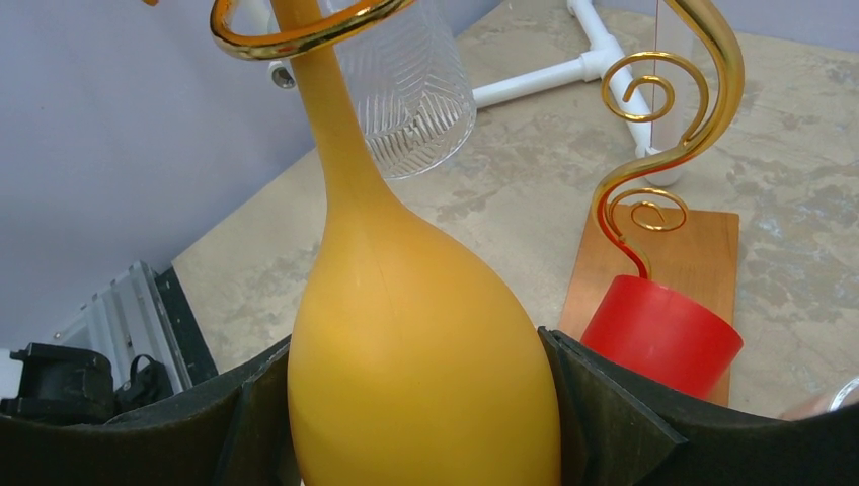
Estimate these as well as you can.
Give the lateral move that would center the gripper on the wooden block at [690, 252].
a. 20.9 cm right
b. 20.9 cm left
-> a. 20.9 cm right
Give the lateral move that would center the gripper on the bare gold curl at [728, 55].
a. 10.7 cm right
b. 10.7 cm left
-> a. 10.7 cm right
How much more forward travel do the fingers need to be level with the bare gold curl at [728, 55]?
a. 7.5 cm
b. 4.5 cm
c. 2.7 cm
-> a. 7.5 cm
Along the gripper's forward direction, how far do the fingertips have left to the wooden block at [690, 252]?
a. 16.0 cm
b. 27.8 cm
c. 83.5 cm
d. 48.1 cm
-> a. 16.0 cm
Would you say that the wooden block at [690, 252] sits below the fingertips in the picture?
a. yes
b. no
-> b. no
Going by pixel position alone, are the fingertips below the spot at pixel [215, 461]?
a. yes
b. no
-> b. no
